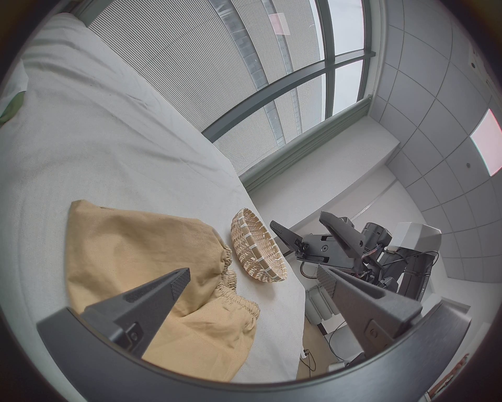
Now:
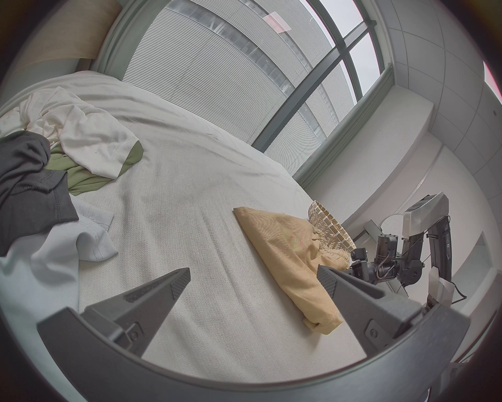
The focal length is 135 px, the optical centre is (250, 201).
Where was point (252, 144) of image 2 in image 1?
[203, 131]
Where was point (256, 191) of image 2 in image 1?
[151, 181]
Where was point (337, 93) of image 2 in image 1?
[308, 104]
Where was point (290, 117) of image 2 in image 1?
[252, 112]
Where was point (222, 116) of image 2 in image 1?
[176, 90]
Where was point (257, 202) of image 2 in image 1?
[138, 196]
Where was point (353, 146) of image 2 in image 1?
[309, 160]
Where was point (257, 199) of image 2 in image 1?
[142, 192]
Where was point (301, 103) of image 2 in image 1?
[269, 100]
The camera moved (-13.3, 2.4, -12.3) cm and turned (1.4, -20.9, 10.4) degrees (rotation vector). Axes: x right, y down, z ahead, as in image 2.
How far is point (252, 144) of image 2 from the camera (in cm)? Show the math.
In image 1: (203, 131)
Lens distortion: too large to triangulate
Depth by eye ~ 140.8 cm
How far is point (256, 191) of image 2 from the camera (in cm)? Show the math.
In image 1: (151, 181)
Lens distortion: too large to triangulate
Depth by eye ~ 43.2 cm
